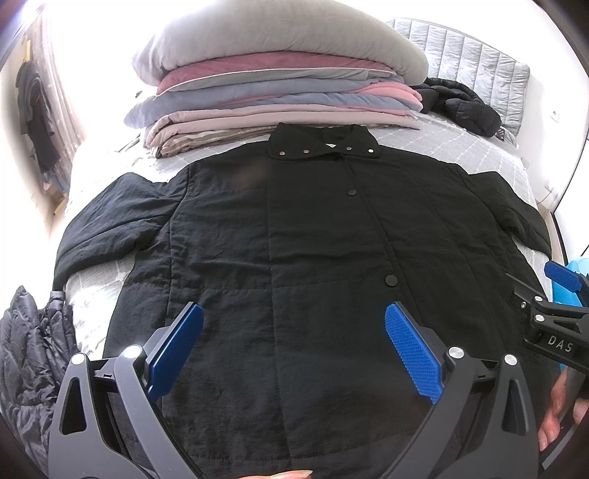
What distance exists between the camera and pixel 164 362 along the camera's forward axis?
0.068 metres

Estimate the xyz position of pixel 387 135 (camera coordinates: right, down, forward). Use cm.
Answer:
(27.9, -30.8, 58.0)

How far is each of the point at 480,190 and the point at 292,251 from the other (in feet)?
1.393

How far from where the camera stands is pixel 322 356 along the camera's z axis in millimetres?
185

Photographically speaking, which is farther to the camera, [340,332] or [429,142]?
[429,142]

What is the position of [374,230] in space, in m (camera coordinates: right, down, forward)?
(0.110, -0.013, 0.296)

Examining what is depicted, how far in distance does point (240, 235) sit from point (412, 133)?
0.662m

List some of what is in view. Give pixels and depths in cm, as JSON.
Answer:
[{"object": "grey checked bed", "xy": [460, 147], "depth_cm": 58.6}]

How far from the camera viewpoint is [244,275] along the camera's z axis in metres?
0.247

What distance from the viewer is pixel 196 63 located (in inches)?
16.30

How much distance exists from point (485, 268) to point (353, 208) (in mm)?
229

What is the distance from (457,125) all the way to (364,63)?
69.3 cm

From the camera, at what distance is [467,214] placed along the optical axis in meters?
0.317

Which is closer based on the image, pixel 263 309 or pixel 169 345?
pixel 169 345

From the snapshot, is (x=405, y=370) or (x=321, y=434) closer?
(x=321, y=434)

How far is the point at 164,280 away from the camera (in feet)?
0.734

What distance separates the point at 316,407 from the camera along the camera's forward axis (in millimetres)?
145

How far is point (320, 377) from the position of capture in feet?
0.554
